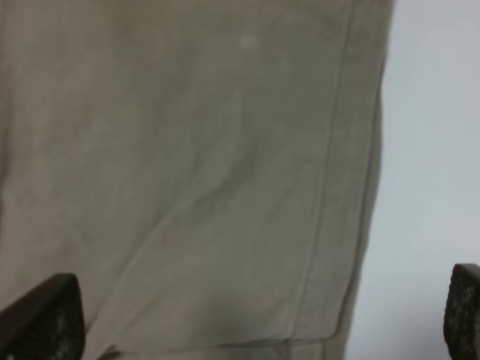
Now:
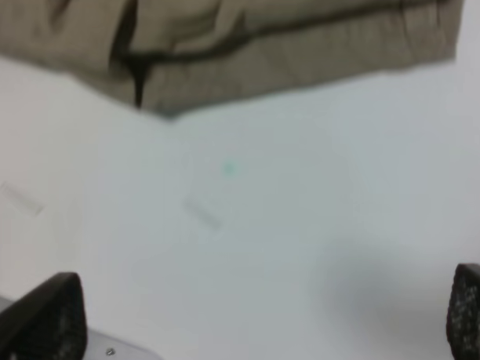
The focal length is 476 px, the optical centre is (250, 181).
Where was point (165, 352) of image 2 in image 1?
out of view
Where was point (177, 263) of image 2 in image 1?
out of view
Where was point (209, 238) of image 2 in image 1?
out of view
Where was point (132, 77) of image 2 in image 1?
out of view
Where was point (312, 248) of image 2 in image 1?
out of view
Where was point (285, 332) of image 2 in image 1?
out of view
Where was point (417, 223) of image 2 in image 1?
out of view
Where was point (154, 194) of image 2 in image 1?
out of view
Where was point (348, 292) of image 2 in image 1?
out of view
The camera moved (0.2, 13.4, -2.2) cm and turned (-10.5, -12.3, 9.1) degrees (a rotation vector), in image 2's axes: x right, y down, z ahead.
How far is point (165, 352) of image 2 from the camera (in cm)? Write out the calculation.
Match in image 1: out of view, so can't triangulate
Estimated depth ≈ 35.6 cm
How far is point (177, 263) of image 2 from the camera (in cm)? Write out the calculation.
Match in image 1: out of view, so can't triangulate
Estimated depth ≈ 34.0 cm
